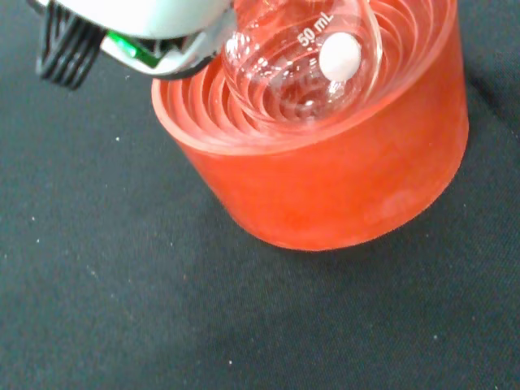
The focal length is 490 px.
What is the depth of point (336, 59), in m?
0.134
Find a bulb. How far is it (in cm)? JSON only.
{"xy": [302, 58], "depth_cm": 14.0}
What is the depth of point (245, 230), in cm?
17.6
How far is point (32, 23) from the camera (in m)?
0.349
